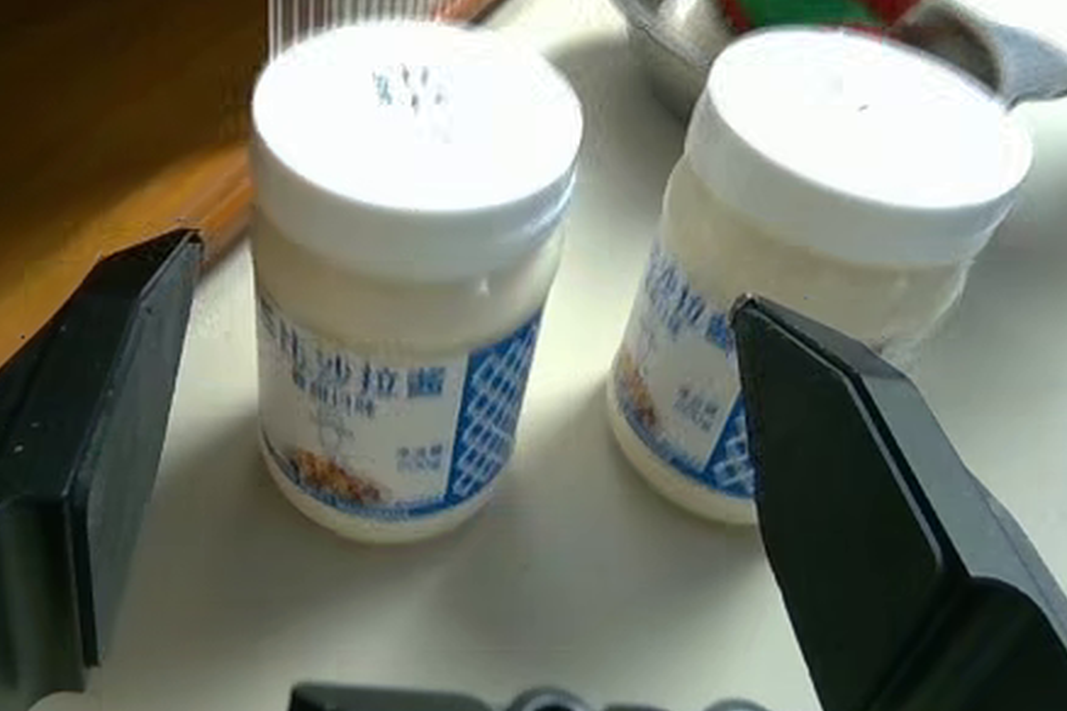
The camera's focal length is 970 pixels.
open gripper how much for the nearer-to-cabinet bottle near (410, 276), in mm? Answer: Just about 52 mm.
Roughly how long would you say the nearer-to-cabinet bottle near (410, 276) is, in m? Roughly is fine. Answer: My estimate is 0.10 m.
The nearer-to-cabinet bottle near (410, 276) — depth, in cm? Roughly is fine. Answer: 15 cm or so.
